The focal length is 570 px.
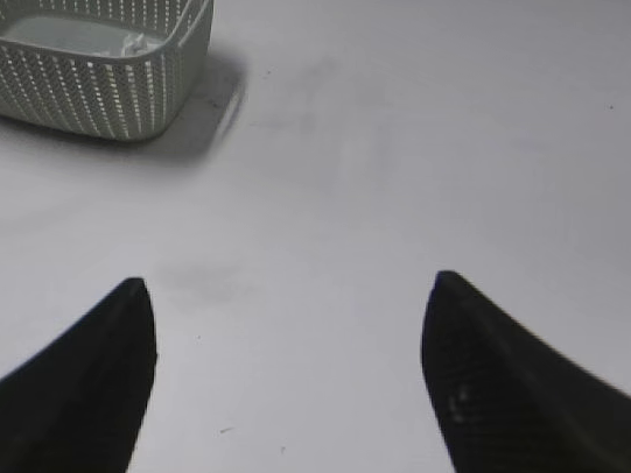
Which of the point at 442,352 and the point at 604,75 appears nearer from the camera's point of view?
the point at 442,352

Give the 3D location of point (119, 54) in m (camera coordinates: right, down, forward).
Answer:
(-0.163, -0.152, 0.467)

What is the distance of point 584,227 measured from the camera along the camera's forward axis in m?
0.397

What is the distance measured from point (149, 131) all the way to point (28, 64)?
0.285 feet

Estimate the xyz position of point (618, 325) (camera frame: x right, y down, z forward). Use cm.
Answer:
(18.3, 5.3, 35.7)

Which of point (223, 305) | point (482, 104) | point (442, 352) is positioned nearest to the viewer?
point (442, 352)

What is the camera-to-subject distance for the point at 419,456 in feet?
1.002

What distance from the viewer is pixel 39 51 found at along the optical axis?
1.074 feet

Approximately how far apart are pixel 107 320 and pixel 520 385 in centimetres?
6.5

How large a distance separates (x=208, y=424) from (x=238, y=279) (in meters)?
0.088

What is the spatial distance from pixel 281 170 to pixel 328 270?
8.8cm

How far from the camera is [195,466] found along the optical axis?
294 mm

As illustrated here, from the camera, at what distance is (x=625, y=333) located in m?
0.354

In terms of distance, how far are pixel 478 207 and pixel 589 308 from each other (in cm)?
9.2

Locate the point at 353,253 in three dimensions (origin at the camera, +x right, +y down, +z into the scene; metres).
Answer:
(0.025, 0.011, 0.372)

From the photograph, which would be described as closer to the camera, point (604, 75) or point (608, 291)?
point (608, 291)

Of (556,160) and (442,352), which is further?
(556,160)

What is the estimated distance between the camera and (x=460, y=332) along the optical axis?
0.332 ft

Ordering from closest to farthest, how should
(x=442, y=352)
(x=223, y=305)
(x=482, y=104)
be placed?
(x=442, y=352) → (x=223, y=305) → (x=482, y=104)

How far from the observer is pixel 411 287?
14.23 inches

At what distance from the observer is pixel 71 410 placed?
7.8 cm

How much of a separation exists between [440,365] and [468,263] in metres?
0.272

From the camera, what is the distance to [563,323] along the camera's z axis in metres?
0.355
